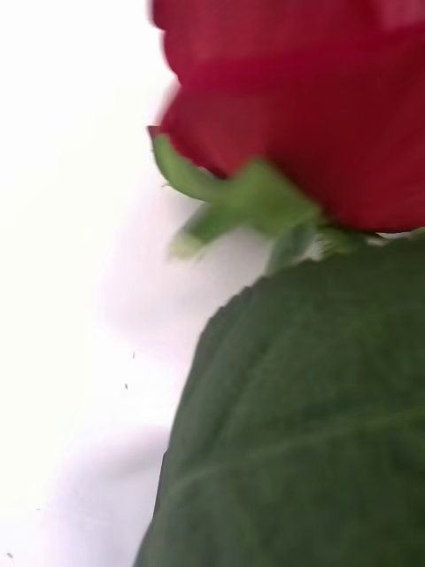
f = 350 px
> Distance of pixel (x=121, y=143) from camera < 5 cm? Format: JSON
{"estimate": false}
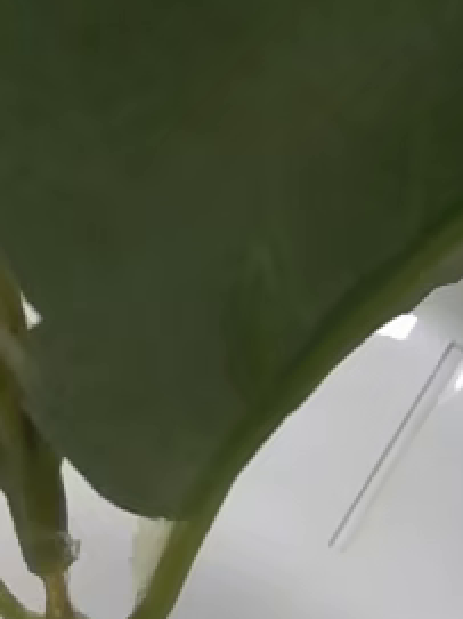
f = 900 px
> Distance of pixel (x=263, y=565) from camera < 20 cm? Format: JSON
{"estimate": false}
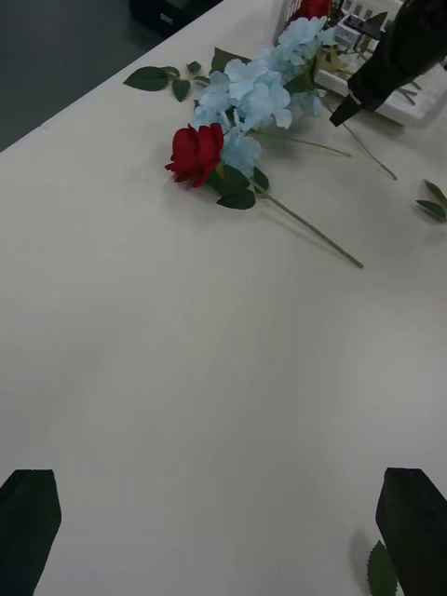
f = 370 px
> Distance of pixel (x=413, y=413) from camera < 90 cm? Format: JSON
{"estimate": true}
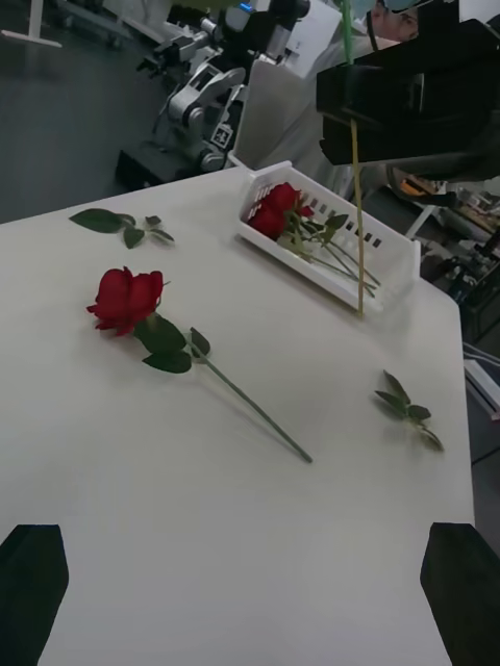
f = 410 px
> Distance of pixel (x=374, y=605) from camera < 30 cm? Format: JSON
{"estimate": false}
